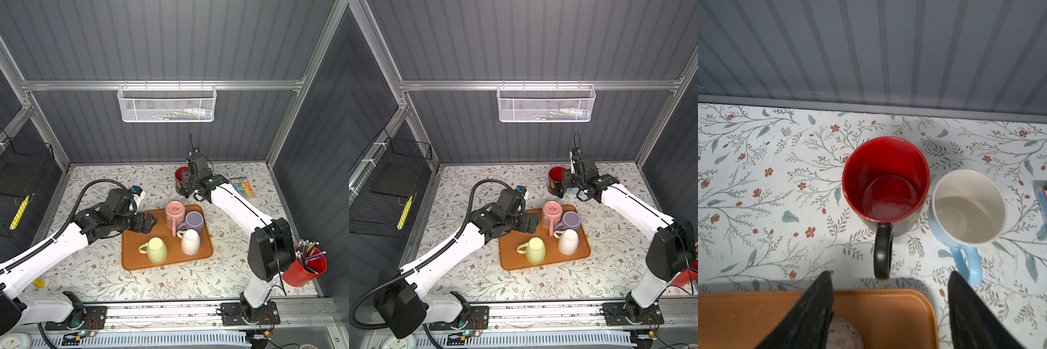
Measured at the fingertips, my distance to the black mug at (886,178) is 24.6cm.
